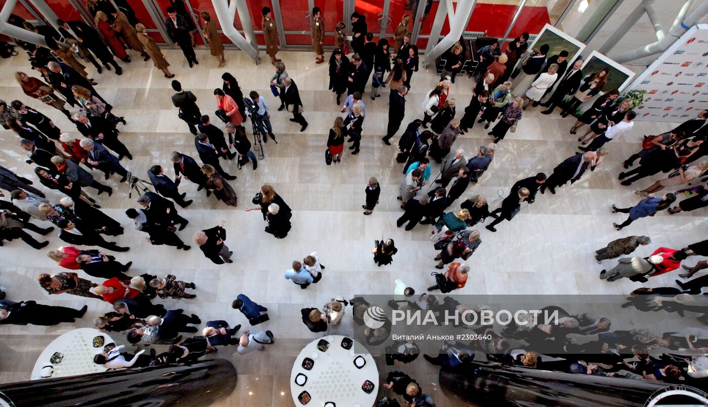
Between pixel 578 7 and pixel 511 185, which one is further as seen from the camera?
pixel 578 7

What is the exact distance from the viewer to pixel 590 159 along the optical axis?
6730mm

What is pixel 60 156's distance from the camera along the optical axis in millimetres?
6309

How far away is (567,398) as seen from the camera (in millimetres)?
3053

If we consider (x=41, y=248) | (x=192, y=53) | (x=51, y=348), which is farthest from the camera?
(x=192, y=53)

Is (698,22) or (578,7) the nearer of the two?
(698,22)

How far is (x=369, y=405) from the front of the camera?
523 centimetres

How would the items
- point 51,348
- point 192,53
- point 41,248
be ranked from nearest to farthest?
point 51,348
point 41,248
point 192,53

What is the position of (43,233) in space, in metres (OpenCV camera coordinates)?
(-6.21, 0.59, 6.95)

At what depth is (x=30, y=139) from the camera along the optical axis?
23.3 ft

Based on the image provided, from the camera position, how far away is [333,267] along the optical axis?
7.02 meters

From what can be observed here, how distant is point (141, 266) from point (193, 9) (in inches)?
276

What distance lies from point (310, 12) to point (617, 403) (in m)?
9.80

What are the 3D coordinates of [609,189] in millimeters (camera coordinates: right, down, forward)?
(6072, -331, 8258)

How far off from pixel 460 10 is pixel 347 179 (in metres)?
4.77

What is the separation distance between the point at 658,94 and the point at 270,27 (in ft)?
31.8

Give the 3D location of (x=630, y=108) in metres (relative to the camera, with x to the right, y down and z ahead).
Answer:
(6.54, -2.25, 8.20)

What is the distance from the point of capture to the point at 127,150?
795cm

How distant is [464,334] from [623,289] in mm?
3619

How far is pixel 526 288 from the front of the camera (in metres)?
7.05

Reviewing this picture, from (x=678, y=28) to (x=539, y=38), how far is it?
2.74 metres

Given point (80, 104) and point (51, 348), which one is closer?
point (51, 348)

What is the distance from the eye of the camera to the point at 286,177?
7992mm
